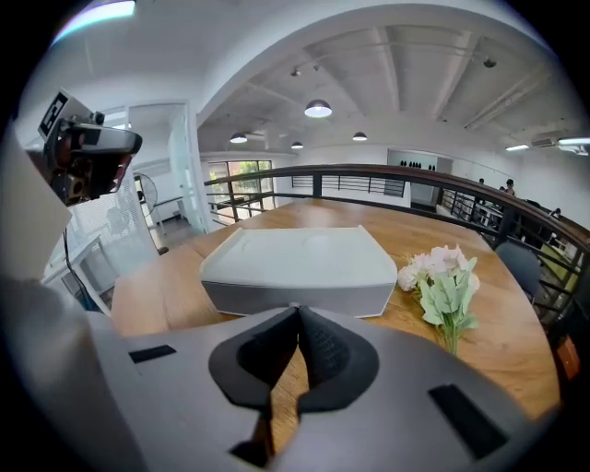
As the crow flies, the box at pixel (300,262) to point (247,286) is 0.074 m.
Looking through the camera, the box at pixel (300,262) is about 0.187 m away.
Between point (409,155) and point (336,292), the greater distance from the camera belongs to point (409,155).
Point (196,150) is at a depth of 1.796 m.
Relative to the camera, point (222,320) sits at a depth of 0.181 m.
From the camera's viewpoint, the farther of point (363,265) and point (210,130) is point (210,130).
The camera is separated from point (247,286) by 0.157 m.
